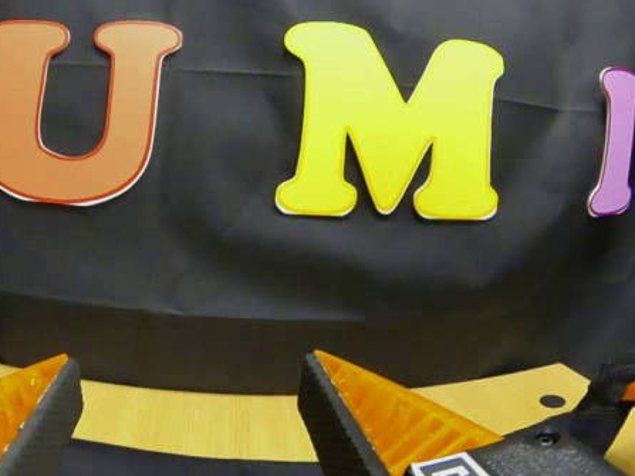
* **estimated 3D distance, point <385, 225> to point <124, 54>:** 18.3 inches
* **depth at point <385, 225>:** 25.6 inches
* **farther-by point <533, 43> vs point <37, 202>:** 4.2 inches
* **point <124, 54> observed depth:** 21.3 inches
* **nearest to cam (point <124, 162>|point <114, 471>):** Point <114, 471>
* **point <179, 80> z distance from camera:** 22.3 inches
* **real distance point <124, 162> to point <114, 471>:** 18.1 inches
